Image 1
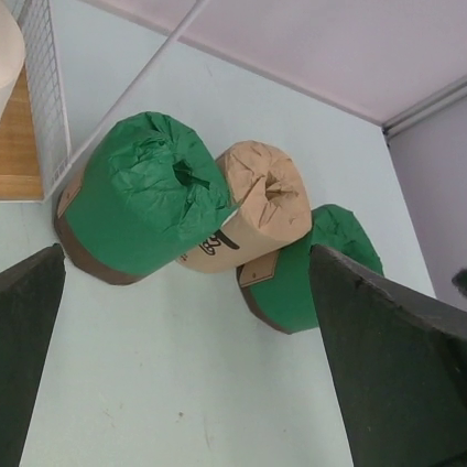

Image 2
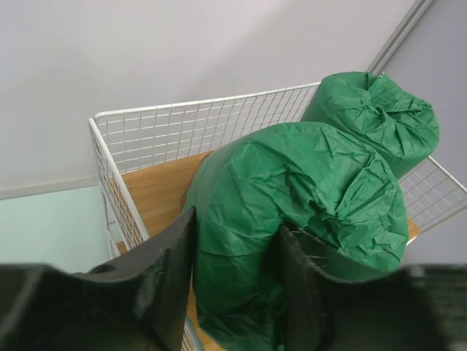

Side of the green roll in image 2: right.
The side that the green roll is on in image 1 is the left.
